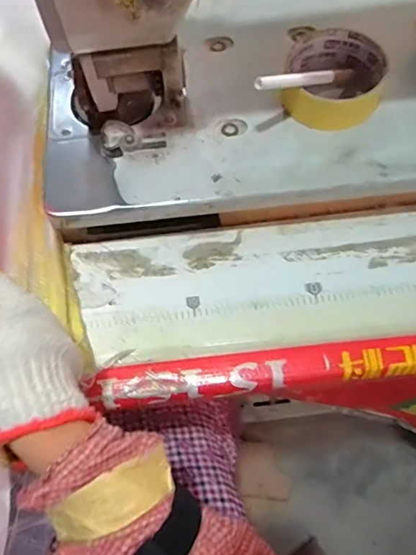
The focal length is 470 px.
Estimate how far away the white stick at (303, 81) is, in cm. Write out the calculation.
Opposite edges: (254, 84), (353, 75)
Real span: about 7.8 cm
Span in pixels = sqrt((353 - 254)^2 + (84 - 75)^2) = 99 px
Distance from the camera = focal length * real span / span in pixels = 470 * 7.8 / 99 = 37.0 cm
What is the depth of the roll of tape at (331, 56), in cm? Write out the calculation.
Opposite edges: (284, 70), (388, 70)
Real span: about 8.5 cm
Span in pixels = 388 - 284 = 104 px
Distance from the camera = focal length * real span / span in pixels = 470 * 8.5 / 104 = 38.4 cm
